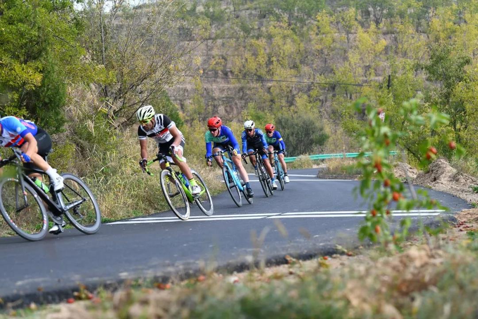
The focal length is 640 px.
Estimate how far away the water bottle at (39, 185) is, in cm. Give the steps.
Edge pixels: (32, 177), (49, 192)
Physical size: about 30.3 cm
Size in pixels = sqrt((49 - 32)^2 + (192 - 177)^2) = 23 px
Depth = focal length * physical size / size in pixels = 640 * 30.3 / 23 = 843.1 cm
